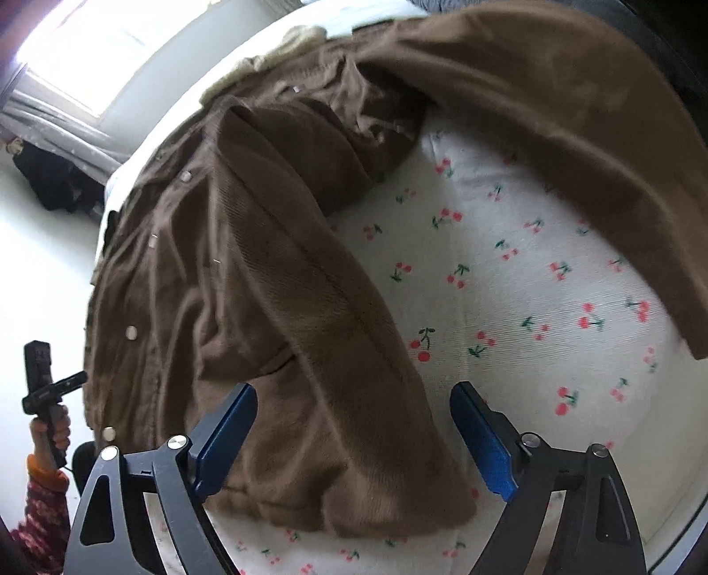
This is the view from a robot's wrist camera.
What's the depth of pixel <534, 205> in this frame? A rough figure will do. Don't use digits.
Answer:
One hundred twenty-seven millimetres
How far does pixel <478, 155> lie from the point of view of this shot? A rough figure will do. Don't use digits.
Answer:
One hundred forty-nine millimetres
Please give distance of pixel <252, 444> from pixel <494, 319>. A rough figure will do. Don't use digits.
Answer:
One hundred forty-four millimetres
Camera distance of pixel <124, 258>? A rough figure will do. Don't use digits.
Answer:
Two hundred fifty-three millimetres
